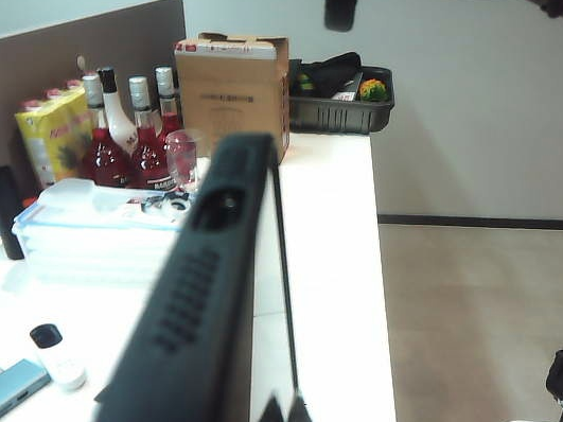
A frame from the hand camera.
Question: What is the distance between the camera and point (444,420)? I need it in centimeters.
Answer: Around 147 cm.

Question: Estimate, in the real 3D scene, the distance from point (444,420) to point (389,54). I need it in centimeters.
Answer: Around 156 cm.

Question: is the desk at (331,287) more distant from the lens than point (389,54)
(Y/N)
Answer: N.

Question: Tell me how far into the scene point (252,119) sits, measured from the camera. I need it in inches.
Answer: Around 49 in.

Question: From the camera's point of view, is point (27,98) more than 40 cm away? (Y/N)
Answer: Y.

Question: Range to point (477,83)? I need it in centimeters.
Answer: Around 222 cm.

